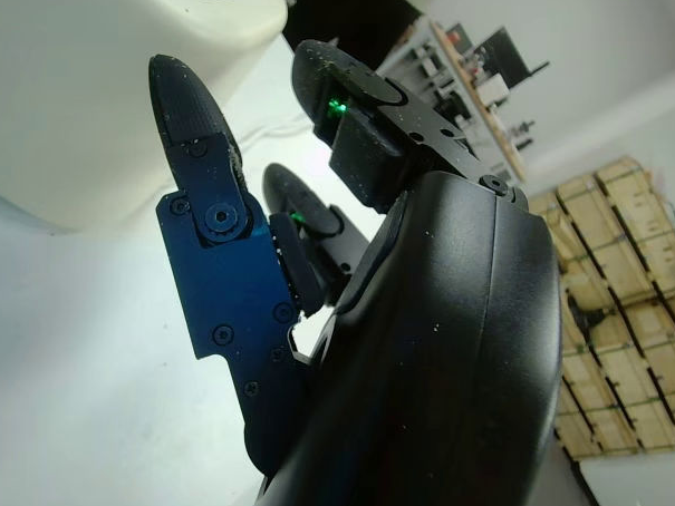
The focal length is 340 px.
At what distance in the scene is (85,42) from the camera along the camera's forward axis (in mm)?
110

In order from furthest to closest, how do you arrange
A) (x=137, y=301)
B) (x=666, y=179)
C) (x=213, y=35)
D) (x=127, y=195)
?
(x=666, y=179), (x=137, y=301), (x=127, y=195), (x=213, y=35)

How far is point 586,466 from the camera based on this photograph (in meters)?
2.94

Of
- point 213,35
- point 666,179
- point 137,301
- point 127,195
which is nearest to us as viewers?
point 213,35

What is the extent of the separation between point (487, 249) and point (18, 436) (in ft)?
0.67

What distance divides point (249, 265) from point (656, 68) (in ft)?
12.54

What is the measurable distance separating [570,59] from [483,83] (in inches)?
35.82

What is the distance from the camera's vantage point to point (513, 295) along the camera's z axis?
0.207 feet

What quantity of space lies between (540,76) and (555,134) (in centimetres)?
50.9

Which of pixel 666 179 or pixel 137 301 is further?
pixel 666 179

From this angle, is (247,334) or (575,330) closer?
(247,334)

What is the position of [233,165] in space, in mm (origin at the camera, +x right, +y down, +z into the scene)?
(-24, -21, 78)

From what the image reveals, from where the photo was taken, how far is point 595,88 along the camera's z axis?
2793 mm

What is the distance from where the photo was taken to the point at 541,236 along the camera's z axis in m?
0.07

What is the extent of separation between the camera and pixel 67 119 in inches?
5.15

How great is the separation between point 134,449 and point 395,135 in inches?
7.93

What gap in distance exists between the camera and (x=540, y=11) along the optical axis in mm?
2816

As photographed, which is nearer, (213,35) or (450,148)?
(450,148)

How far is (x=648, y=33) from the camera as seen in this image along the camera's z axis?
8.432ft

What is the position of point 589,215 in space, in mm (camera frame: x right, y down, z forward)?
(1942, -289, 2660)

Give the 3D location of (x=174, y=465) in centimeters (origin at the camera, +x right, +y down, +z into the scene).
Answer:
(-9.2, 12.0, 18.5)

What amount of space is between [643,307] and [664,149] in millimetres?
1223

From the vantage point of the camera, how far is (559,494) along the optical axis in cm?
275.5
